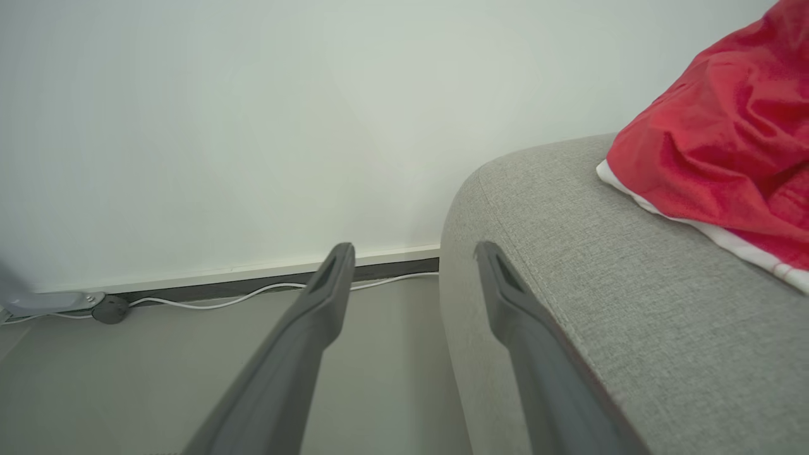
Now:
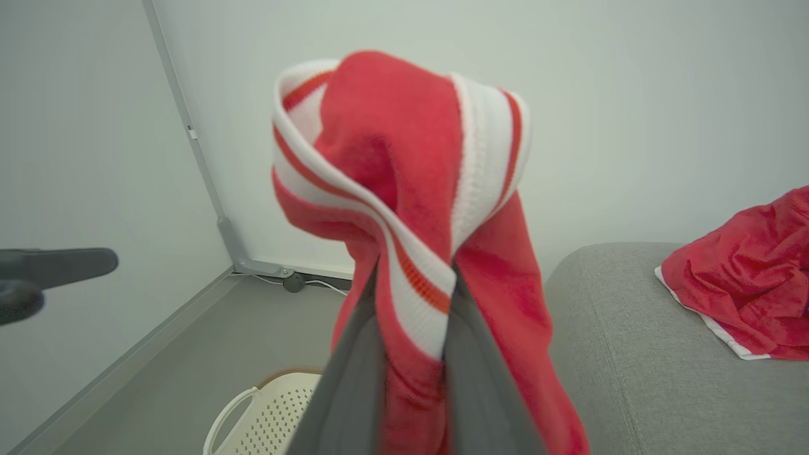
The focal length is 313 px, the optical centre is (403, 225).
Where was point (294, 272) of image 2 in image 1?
[106, 294]
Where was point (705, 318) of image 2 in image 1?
[711, 231]
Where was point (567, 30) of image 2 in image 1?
out of view
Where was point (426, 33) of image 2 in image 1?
out of view
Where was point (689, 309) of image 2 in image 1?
[678, 222]
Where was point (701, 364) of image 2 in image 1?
[752, 329]
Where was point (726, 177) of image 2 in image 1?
[630, 47]
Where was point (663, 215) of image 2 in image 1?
[565, 110]
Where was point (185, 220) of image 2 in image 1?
out of view
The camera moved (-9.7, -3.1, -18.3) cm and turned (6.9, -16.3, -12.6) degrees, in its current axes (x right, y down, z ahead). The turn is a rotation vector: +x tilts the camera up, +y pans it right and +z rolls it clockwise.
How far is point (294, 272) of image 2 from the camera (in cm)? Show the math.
In image 1: (106, 294)
Lens distortion: too large to triangulate
Depth ≈ 86.7 cm
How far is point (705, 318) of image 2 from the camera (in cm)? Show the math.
In image 1: (711, 231)
Lens distortion: too large to triangulate
Depth ≈ 28.5 cm
